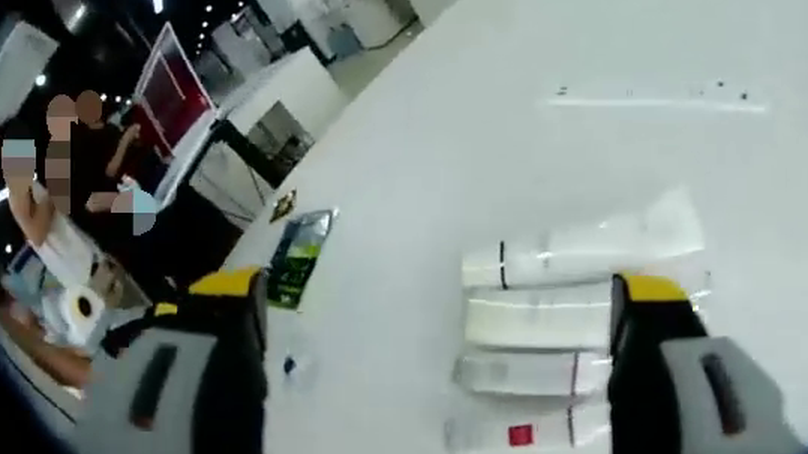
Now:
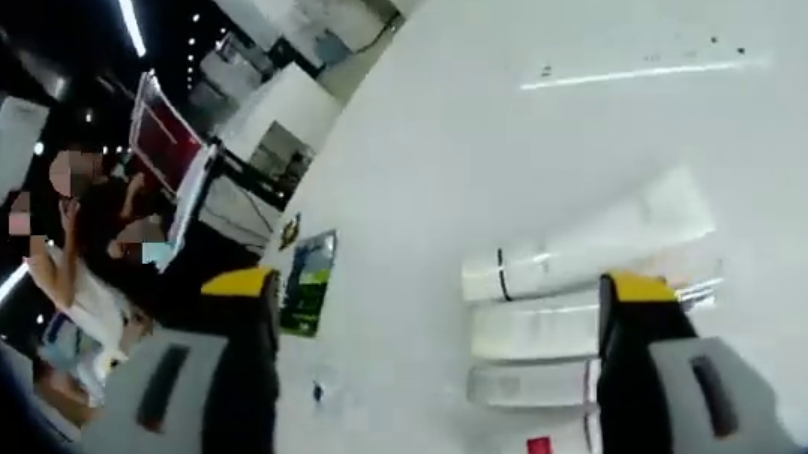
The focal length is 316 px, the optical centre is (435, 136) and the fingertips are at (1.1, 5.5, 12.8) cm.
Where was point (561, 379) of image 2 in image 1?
[549, 369]
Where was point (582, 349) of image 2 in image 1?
[573, 339]
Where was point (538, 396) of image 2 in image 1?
[525, 384]
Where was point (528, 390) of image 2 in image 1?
[515, 377]
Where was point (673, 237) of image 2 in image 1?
[666, 251]
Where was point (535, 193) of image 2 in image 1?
[536, 194]
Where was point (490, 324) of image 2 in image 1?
[487, 310]
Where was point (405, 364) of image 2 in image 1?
[394, 346]
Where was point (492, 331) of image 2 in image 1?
[488, 318]
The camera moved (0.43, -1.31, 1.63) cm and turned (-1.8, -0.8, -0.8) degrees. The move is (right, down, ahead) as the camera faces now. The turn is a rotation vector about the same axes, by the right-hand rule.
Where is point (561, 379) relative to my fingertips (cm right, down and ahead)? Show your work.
In image 1: (549, 369)
Lens distortion: too large to triangulate
Depth by eye ≈ 13.6 cm
Right of the camera ≈ 7.6 cm
Down from the camera ≈ 14.8 cm
From the fingertips = (right, down, depth) - fingertips = (7.6, 14.8, 13.6) - (1.1, 5.5, 12.8) = (6.5, 9.3, 0.8) cm
Between the fingers? no
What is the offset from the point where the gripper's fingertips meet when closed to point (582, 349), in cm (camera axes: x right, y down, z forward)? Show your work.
In image 1: (573, 339)
Lens distortion: too large to triangulate
Depth by eye ≈ 14.5 cm
Right of the camera ≈ 9.1 cm
Down from the camera ≈ 13.2 cm
From the fingertips = (right, down, depth) - fingertips = (9.1, 13.2, 14.5) - (1.1, 5.5, 12.8) = (8.0, 7.7, 1.7) cm
Between the fingers? no
